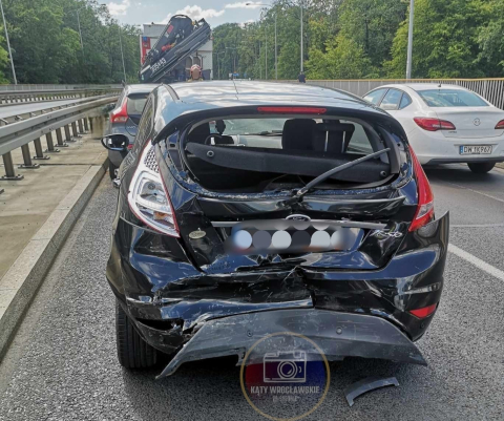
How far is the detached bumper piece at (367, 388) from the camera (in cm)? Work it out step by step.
Edges: (345, 398), (395, 376)
Actual size: about 28.9 cm
Apparent size = sqrt((395 - 345)^2 + (398 - 376)^2) = 55 px
Focal length: about 500 px
Distance = focal length * actual size / apparent size = 500 * 28.9 / 55 = 262.7 cm
